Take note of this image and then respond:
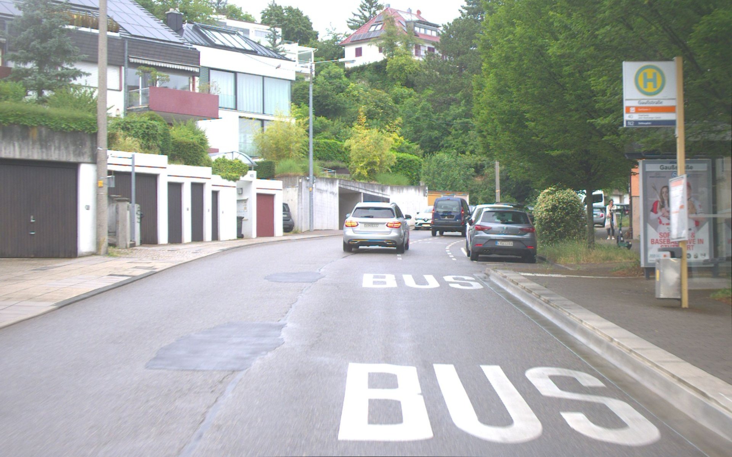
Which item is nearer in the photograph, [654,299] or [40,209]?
[654,299]

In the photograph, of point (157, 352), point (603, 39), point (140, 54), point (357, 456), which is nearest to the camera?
point (357, 456)

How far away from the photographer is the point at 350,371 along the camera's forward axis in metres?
11.9

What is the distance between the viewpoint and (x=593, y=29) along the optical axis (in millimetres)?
20605

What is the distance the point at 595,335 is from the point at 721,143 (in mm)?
7287

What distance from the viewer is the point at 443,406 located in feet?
32.9

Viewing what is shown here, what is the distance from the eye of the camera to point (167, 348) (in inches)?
527

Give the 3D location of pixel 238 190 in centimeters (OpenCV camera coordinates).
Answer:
(-512, -136, 5369)

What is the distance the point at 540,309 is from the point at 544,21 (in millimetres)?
8584

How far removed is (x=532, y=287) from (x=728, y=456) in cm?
1333

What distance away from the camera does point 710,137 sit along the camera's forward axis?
65.0 feet

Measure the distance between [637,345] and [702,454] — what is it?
459 cm

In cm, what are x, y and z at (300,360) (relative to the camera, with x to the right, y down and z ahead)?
(-60, 130, 1246)

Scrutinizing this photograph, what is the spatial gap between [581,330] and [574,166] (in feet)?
63.6

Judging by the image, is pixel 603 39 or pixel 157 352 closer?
pixel 157 352

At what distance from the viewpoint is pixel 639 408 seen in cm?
1012

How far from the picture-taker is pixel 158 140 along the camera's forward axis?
46338mm

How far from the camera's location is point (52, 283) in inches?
834

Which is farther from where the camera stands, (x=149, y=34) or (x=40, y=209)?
(x=149, y=34)

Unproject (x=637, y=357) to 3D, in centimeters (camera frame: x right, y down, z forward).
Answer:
(260, 126, 1239)

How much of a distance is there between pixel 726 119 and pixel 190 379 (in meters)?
11.4

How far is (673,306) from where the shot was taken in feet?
59.2

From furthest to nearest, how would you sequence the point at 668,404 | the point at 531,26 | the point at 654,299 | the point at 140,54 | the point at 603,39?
the point at 140,54 → the point at 531,26 → the point at 603,39 → the point at 654,299 → the point at 668,404
